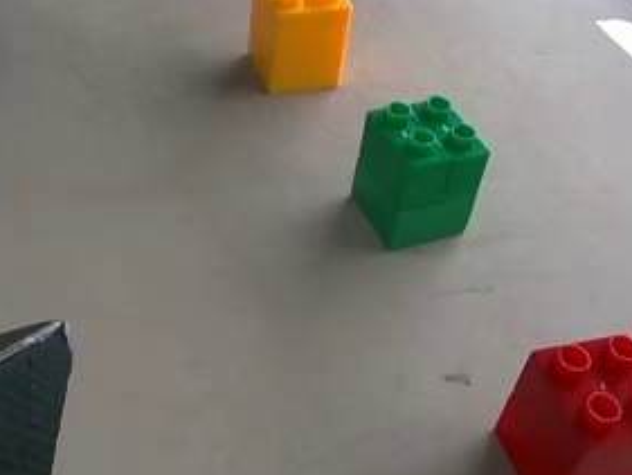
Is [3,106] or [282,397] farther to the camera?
[3,106]

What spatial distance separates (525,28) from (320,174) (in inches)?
5.77

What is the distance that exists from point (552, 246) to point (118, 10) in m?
0.204

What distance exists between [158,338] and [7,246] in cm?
6.0

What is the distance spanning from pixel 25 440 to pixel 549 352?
0.163 metres

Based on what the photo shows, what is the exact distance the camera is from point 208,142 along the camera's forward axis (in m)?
0.322

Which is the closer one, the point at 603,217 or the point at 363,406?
the point at 363,406

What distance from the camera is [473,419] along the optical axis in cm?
24.9

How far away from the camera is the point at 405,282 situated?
0.285 meters

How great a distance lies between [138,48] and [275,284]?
13.3 cm

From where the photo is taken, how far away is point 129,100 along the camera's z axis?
0.334 metres

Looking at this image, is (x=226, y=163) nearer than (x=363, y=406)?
No

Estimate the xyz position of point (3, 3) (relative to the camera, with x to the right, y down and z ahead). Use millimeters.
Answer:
(-130, -97, 366)

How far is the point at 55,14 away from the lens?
14.38 inches

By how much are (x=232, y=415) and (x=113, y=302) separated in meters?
0.053

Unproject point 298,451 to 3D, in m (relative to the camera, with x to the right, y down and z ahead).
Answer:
(-0.005, 0.058, 0.236)

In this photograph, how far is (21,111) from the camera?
32.1 centimetres

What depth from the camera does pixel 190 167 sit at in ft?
1.025

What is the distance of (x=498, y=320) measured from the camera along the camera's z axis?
0.911ft

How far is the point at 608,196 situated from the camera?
1.070 ft

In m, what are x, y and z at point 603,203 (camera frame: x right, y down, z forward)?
(0.105, -0.012, 0.323)
